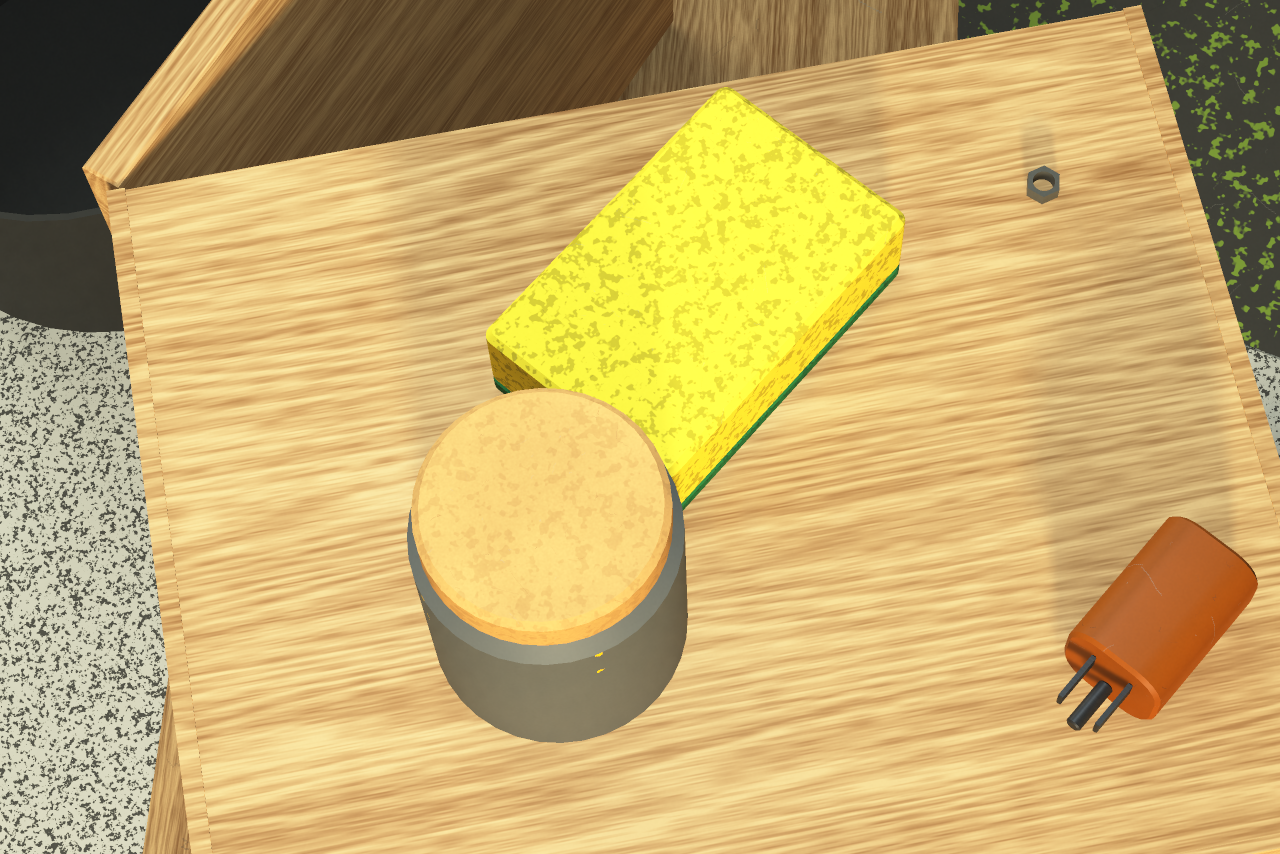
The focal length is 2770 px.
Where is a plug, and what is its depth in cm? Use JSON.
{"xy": [1156, 622], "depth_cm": 77.0}
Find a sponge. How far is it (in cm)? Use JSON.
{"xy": [705, 287], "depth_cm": 81.0}
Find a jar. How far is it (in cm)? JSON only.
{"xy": [550, 564], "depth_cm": 71.3}
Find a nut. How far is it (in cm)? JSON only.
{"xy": [1047, 176], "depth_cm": 85.9}
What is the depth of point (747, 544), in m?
0.817
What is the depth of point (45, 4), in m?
1.317
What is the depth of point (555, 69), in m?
1.189
